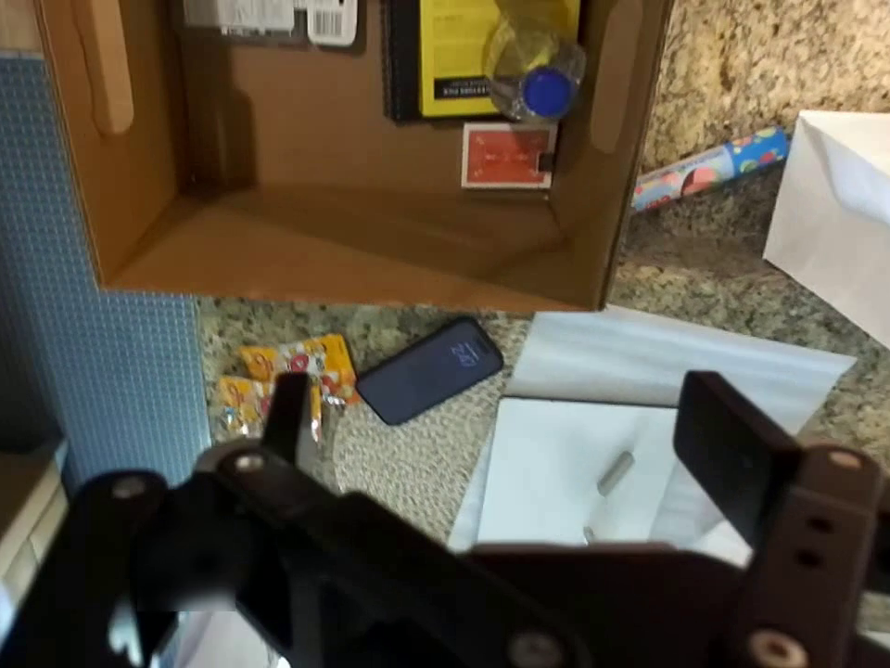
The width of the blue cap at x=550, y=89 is 3.5 cm.
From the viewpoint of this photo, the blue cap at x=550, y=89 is 45.4 cm away.
